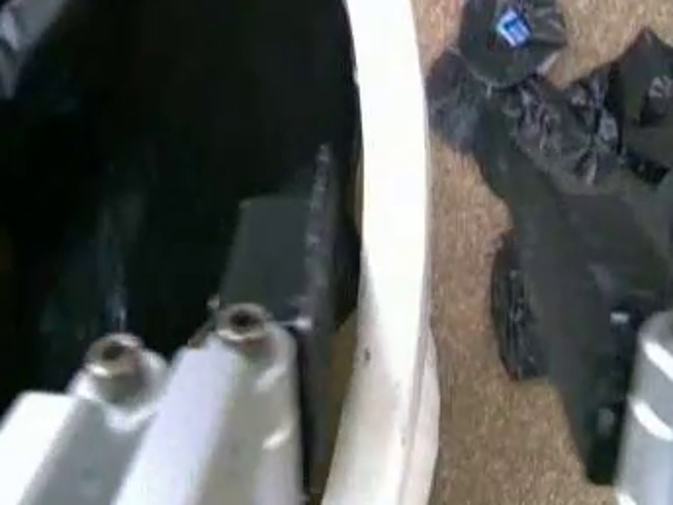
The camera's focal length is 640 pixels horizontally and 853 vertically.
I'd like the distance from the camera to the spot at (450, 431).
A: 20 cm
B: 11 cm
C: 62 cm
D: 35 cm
D

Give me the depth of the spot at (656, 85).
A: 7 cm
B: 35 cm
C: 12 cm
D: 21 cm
B

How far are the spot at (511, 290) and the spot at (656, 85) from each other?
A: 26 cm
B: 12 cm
B

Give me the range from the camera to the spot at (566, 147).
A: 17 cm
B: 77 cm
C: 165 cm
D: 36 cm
D

